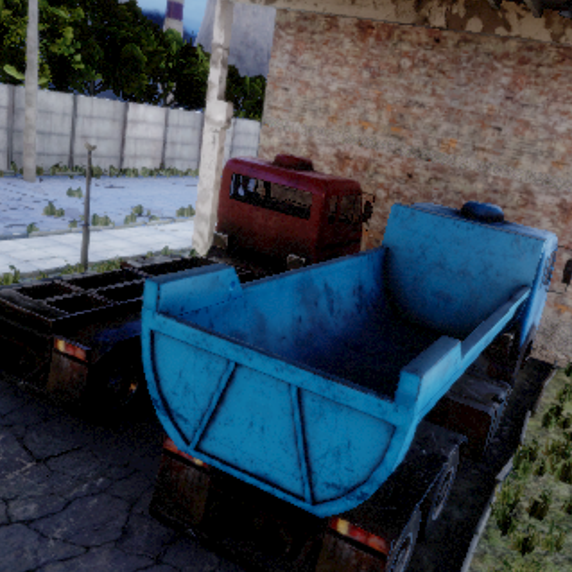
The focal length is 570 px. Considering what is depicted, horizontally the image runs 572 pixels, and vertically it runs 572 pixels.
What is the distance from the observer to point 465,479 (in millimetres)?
8737

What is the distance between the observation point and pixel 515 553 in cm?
722

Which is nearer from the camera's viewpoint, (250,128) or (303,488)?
(303,488)

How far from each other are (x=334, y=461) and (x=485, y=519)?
396 centimetres

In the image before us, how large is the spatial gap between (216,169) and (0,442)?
11.2 metres

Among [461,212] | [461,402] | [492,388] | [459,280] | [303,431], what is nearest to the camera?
[303,431]

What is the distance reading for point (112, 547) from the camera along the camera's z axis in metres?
6.89

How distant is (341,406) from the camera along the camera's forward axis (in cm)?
482

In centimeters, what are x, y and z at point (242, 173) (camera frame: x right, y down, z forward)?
(-87, -262, 1369)

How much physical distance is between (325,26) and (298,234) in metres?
6.78

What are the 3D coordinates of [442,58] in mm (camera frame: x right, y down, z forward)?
(4102, -5890, 14394)

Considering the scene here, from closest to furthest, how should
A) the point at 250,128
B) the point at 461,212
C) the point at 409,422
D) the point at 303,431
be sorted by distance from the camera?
1. the point at 409,422
2. the point at 303,431
3. the point at 461,212
4. the point at 250,128

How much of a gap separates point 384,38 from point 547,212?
6362mm

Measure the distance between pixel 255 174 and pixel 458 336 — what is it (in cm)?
629

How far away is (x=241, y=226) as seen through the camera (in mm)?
13963

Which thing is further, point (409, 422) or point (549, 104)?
point (549, 104)

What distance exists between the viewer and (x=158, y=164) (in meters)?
35.0

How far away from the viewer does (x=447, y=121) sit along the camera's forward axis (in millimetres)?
14583

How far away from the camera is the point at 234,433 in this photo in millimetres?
5523

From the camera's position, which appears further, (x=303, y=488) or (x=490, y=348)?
(x=490, y=348)

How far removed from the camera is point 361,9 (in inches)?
575

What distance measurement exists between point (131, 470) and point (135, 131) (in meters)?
27.6

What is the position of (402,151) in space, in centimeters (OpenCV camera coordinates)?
(328, -368, 1541)
